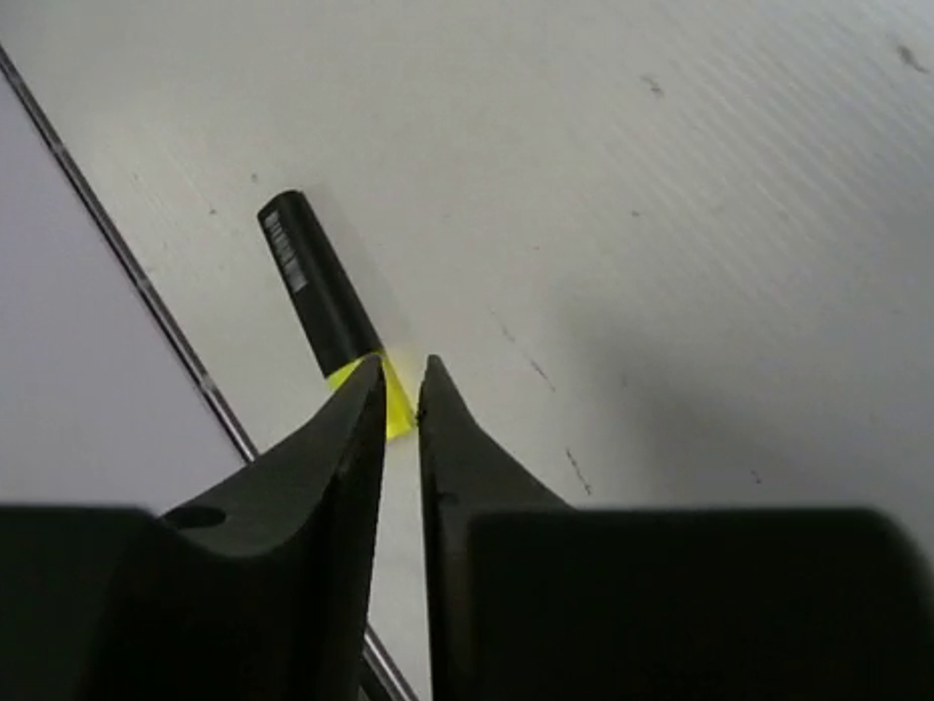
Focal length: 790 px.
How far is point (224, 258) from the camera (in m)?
0.358
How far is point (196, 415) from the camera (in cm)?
39.4
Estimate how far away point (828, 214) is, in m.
0.201
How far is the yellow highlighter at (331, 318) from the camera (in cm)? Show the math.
Physical span ~ 2.6 cm
Endpoints: (304, 333), (361, 304)
Span in pixels = sqrt((361 - 304)**2 + (333 - 304)**2) = 64 px
Distance = focal length * physical span / span in pixels = 790 * 2.6 / 64 = 32.1 cm
